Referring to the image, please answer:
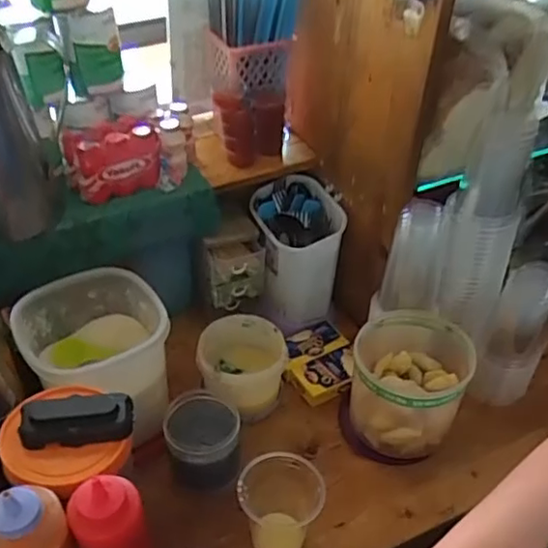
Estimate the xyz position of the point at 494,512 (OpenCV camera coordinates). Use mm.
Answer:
(150, 163, 407)

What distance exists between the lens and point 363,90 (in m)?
0.785

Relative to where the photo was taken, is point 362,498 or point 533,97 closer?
point 362,498

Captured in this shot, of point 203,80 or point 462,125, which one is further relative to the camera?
point 203,80

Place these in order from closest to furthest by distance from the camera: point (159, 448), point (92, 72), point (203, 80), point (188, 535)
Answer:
point (188, 535) < point (159, 448) < point (92, 72) < point (203, 80)

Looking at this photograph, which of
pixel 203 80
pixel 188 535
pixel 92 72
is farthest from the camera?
pixel 203 80

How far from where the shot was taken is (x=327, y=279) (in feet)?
2.905

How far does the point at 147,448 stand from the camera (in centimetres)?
74.5

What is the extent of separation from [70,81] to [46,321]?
31.0 centimetres

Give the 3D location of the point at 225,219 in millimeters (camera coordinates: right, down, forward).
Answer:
(-71, -73, 894)

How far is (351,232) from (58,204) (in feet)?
1.275

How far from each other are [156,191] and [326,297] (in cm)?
28.4

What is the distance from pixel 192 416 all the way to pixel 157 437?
0.081 meters

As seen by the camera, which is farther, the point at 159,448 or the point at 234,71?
the point at 234,71

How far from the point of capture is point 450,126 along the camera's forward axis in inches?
29.34

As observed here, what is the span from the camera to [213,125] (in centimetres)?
101.3

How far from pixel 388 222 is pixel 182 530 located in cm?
46.4

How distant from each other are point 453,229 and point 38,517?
57.5 centimetres

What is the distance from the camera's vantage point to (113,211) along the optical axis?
813 mm

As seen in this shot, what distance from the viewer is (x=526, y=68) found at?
0.800m

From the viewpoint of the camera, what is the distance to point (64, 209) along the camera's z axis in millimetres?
806

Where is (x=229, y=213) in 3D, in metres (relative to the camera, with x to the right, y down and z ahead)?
(-0.066, -0.084, 0.904)

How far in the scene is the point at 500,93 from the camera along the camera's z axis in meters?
0.754
